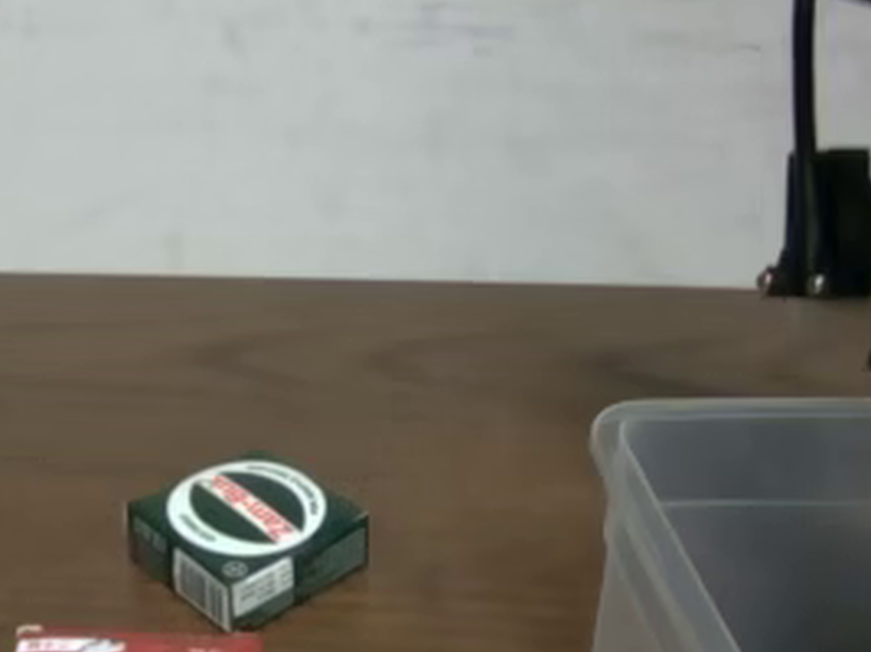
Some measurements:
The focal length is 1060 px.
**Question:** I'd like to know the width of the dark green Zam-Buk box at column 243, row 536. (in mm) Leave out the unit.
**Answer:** 68

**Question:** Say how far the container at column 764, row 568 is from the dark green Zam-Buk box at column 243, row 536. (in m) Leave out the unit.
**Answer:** 0.173

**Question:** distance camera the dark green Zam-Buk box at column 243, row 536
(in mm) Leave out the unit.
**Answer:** 362

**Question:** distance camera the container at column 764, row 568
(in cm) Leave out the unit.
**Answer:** 34.4

